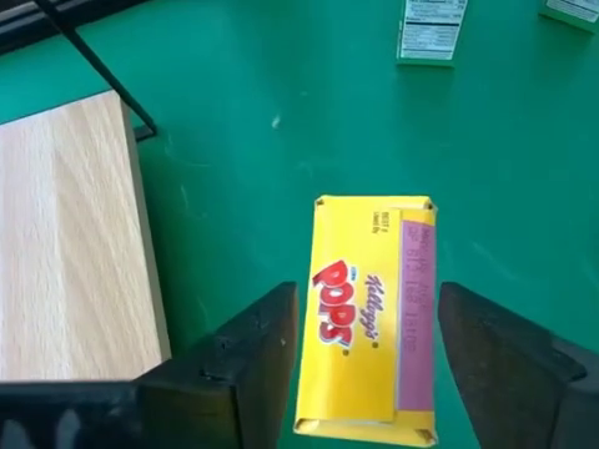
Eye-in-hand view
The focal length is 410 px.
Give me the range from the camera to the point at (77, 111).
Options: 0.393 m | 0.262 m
0.262 m
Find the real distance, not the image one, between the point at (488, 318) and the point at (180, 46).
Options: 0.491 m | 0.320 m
0.320 m
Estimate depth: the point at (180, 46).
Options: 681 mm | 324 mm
324 mm
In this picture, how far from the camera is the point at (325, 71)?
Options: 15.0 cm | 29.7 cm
29.7 cm
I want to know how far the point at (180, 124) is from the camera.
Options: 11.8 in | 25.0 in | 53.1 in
11.8 in
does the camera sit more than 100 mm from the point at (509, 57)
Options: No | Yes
Yes
